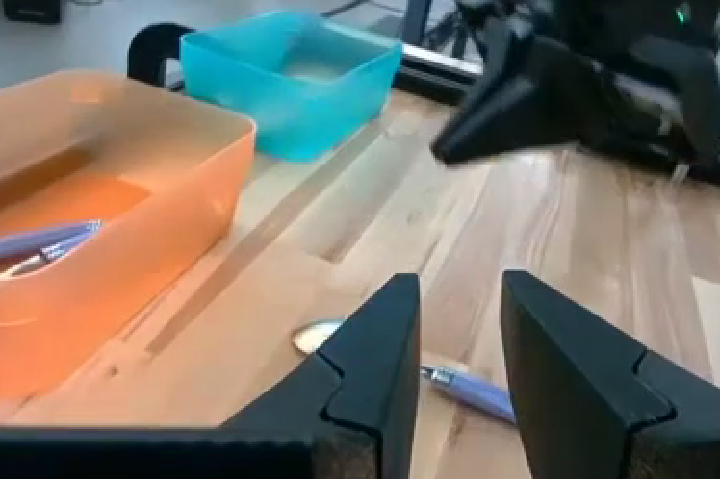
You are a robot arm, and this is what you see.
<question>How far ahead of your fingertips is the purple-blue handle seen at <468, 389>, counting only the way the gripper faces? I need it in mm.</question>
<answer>about 148mm</answer>
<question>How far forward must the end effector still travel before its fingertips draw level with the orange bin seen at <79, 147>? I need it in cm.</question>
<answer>about 27.9cm</answer>
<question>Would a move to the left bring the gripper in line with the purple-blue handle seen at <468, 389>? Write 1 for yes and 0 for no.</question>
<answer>0</answer>
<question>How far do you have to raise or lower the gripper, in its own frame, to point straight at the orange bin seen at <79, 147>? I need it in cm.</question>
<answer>down: 4.9cm</answer>
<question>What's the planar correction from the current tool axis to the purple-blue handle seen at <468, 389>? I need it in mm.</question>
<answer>right: 17mm, then down: 131mm</answer>
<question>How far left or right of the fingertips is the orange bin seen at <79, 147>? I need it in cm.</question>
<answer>left: 21.9cm</answer>
